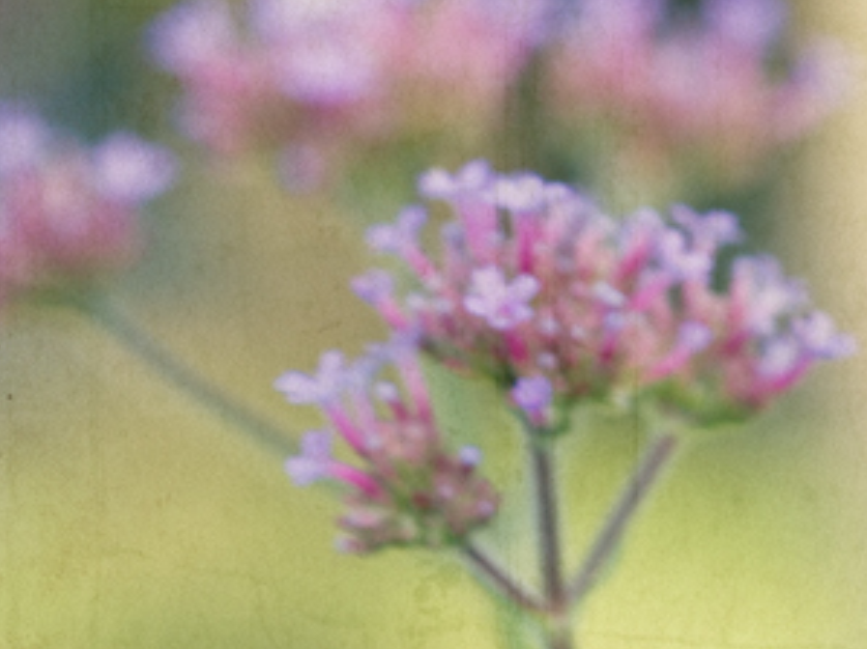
Not the pixel distance, the real one: how far is the surface at (131,70) from the surface at (816,88)?
a) 4.5 centimetres b) 8.3 centimetres c) 15.3 centimetres
a
What's the 3D distance the surface at (311,407) to the out-of-focus flower cluster at (482,50)?
a) 2.6 centimetres b) 1.3 centimetres
a
Estimate the distance between the camera and the out-of-focus flower cluster at (482,50).
a) 35.5 centimetres b) 16.7 centimetres
b
Taking 10 centimetres as the threshold, is the surface at (816,88) beyond it from the camera?
a) No b) Yes
b
How far back from the lens is the surface at (311,407)?
a) 1.8 centimetres b) 16.7 centimetres c) 3.8 centimetres d) 8.0 centimetres
b
Depth reading at the surface at (131,70)?
a) 30.2 centimetres b) 54.5 centimetres c) 16.8 centimetres
c
